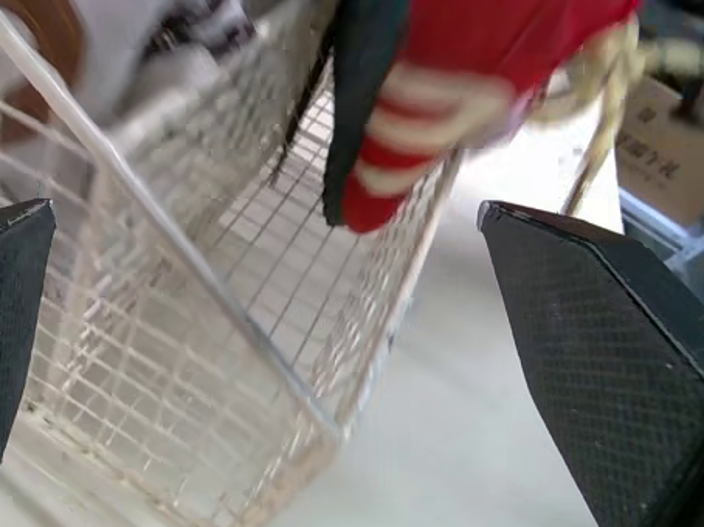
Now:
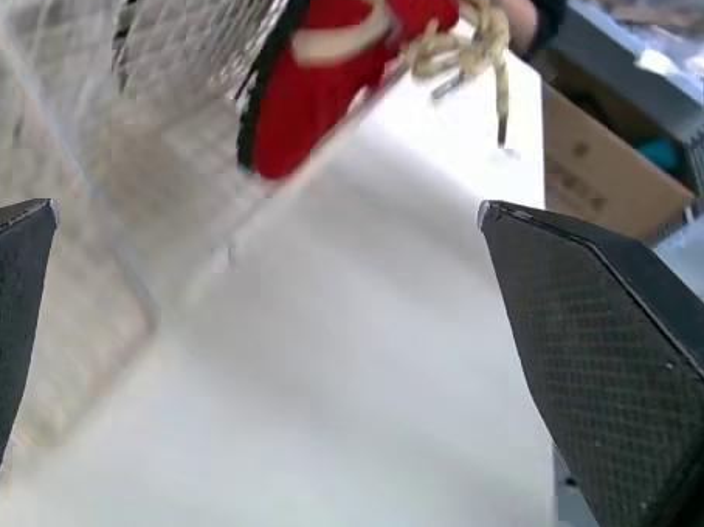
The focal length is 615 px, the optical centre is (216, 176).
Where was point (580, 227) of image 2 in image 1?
on the gripper
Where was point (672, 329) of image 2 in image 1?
on the gripper
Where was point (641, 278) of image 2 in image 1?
on the gripper
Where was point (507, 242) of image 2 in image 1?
on the gripper
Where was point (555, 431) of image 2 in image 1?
on the gripper
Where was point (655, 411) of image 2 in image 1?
on the gripper
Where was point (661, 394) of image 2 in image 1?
on the gripper
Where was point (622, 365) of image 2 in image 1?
on the gripper
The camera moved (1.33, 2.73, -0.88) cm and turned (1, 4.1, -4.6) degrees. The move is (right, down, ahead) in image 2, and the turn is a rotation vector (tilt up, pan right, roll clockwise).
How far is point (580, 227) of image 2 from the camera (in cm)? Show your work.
Same point in image 1: it moves with the camera, so can't triangulate
Depth by eye ≈ 8.0 cm
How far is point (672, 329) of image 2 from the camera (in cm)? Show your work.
Same point in image 1: it moves with the camera, so can't triangulate
Depth by eye ≈ 6.1 cm
